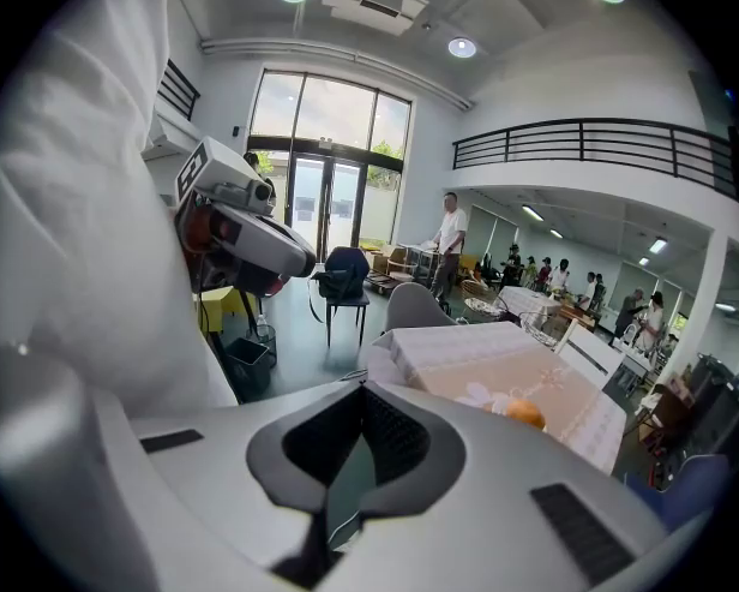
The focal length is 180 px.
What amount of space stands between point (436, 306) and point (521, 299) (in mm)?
1680

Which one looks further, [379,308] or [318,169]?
[318,169]

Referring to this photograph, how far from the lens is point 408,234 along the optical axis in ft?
14.341

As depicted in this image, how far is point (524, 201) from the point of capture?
3471 millimetres

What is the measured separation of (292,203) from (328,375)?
3.615 m

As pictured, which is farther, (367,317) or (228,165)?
(367,317)

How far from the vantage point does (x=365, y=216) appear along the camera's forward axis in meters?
4.147

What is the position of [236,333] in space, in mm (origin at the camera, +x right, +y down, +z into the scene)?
(-1500, 425, 1761)

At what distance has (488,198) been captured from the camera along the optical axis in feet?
15.089

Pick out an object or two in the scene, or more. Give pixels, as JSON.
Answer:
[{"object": "bun", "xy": [524, 414]}]

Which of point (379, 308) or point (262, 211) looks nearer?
point (262, 211)

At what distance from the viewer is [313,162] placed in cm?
327.4

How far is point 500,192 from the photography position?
12.107 ft

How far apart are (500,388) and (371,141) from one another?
4.865 m

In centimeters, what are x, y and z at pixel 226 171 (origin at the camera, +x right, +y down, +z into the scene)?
(-13.5, -11.7, 12.2)

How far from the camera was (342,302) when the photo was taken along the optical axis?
1541mm

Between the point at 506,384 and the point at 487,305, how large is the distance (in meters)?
1.654

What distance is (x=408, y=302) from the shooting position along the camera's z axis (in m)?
1.007
